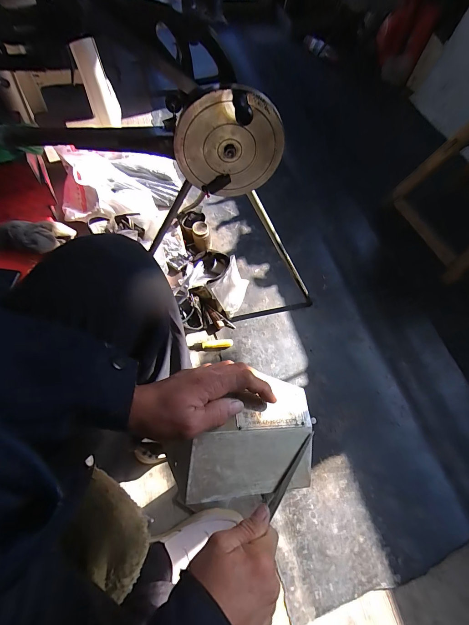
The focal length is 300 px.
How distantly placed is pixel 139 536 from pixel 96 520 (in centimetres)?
6.1

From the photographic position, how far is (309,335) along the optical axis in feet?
2.575

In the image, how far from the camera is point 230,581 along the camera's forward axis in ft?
0.837

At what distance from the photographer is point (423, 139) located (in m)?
1.342

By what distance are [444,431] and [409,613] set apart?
0.361 metres

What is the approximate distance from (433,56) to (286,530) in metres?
1.612

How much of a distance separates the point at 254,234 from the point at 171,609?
83.3 centimetres

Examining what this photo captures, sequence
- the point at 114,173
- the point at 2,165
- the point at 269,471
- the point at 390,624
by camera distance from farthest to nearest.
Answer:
1. the point at 114,173
2. the point at 2,165
3. the point at 390,624
4. the point at 269,471

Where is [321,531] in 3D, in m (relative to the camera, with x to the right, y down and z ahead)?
(0.175, 0.443, 0.601)

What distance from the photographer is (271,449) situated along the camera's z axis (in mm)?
330

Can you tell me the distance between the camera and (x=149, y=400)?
29.3cm

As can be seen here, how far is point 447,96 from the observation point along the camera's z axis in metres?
1.197

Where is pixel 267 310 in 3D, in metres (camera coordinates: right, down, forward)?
(0.090, -0.006, 0.802)

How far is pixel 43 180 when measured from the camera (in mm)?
738

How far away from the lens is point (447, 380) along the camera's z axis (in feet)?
2.459

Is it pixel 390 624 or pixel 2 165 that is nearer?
pixel 390 624

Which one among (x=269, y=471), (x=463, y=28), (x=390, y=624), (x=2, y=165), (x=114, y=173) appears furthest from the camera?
(x=463, y=28)

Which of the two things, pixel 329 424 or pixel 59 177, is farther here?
pixel 59 177

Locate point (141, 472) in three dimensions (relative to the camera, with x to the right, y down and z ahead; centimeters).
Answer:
(-19.2, 33.3, 61.6)

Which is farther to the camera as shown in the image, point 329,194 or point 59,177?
point 329,194

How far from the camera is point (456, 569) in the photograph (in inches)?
23.10

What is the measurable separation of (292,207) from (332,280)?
0.561m

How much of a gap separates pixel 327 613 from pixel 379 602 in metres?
0.105
